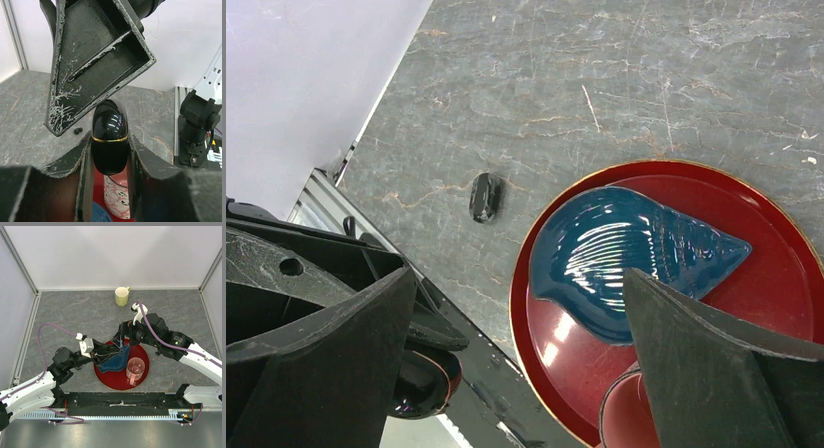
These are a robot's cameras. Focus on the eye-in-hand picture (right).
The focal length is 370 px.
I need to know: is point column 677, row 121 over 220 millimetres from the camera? Yes.
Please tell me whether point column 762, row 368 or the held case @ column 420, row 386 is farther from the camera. The held case @ column 420, row 386.
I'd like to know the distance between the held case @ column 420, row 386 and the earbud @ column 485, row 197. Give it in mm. 347 millimetres.
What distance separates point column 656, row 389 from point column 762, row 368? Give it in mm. 56 millimetres.
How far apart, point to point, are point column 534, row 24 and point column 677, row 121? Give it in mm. 253 millimetres.
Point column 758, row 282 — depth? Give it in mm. 335 millimetres.
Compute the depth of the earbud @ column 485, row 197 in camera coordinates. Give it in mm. 472 millimetres.
